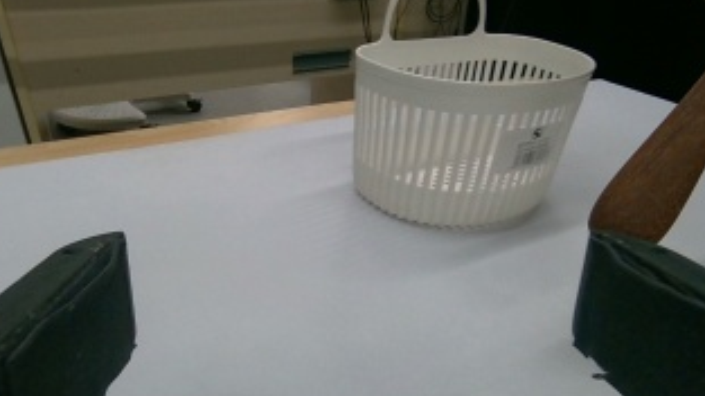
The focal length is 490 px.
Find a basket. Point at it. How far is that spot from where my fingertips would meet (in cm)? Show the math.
Where the fingertips would meet: at (341, 255), depth: about 11.4 cm
Basket: at (467, 97), depth: about 27.2 cm
Forward = object depth - fingertip depth = 27.2 - 11.4 = 15.8 cm
Right of the fingertips: about 8.4 cm
Down from the fingertips: about -7.7 cm
Total distance = sqrt(forward^2 + right^2 + down^2) = sqrt(15.8^2 + 8.4^2 + (-7.7)^2) = 19.5 cm
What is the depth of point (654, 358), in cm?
7.5
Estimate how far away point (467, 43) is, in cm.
38.0
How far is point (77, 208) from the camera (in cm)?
33.9
